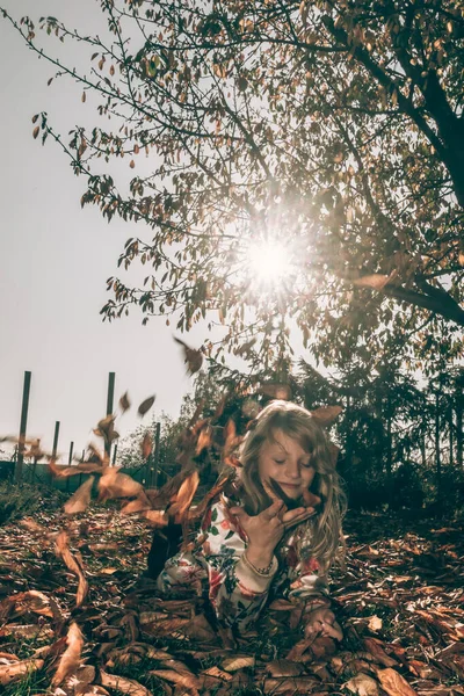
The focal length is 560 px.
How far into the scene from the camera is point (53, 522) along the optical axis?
559 cm

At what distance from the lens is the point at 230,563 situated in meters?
2.70

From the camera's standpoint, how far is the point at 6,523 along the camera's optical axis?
5.72 m

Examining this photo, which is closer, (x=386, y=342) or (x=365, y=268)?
(x=365, y=268)

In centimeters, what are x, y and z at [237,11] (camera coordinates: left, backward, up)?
(-6, -630, 380)

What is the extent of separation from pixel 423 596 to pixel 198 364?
6.40 ft

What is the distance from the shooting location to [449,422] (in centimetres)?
854

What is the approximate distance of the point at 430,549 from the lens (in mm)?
4781

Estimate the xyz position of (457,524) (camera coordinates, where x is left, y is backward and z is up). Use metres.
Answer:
(-2.52, -6.24, -1.97)

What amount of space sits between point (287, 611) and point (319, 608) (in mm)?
305

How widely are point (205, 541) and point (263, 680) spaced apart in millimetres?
862

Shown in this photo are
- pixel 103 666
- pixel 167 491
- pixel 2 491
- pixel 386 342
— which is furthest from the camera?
pixel 386 342

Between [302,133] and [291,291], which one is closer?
[291,291]

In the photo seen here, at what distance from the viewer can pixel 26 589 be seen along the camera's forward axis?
3102mm

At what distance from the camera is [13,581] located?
10.6ft

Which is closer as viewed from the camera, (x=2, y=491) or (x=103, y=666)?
(x=103, y=666)

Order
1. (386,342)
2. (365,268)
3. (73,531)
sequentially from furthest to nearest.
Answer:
(386,342), (365,268), (73,531)

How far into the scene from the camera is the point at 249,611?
263 cm

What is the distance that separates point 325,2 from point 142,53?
1736 mm

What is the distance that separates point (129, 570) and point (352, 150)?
17.3ft

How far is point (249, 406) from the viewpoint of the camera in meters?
5.72

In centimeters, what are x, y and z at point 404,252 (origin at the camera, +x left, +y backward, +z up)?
(-150, -486, 83)

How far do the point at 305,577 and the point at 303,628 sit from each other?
32cm
